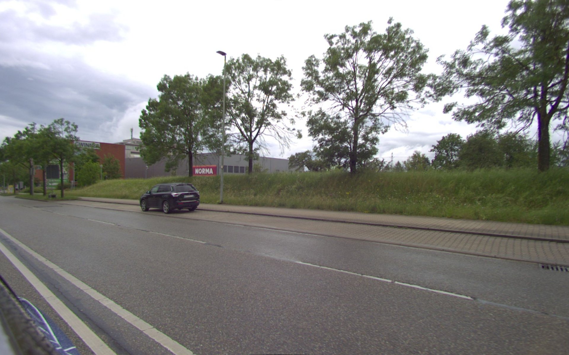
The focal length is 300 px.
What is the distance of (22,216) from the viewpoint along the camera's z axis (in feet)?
48.7

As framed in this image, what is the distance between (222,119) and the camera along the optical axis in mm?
23509

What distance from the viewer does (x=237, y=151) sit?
25.0 metres

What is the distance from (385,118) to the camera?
2165cm

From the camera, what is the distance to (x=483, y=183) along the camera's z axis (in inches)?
566

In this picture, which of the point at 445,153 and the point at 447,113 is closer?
the point at 447,113

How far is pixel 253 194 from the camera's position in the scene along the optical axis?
72.5ft

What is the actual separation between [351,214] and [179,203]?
9082mm

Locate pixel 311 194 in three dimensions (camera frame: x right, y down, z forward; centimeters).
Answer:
(205, 114, 1926)

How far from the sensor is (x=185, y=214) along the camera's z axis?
53.3 ft

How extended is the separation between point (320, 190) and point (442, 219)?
28.9ft

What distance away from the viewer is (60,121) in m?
34.1

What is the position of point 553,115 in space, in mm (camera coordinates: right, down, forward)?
(12625, -2738, 13665)

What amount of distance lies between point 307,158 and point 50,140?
42692 mm

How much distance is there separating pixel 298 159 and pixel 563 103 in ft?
173

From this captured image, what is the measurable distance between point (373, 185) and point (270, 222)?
8054 millimetres

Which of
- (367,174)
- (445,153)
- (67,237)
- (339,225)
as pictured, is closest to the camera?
(67,237)

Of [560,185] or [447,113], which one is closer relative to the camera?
[560,185]

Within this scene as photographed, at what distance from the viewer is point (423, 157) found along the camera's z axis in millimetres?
76044

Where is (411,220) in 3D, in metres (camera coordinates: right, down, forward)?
(5.00, 1.63, 11.25)

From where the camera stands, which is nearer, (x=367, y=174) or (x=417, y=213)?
(x=417, y=213)

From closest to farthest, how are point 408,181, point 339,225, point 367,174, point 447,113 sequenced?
point 339,225 < point 447,113 < point 408,181 < point 367,174

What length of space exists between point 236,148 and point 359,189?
37.5 feet
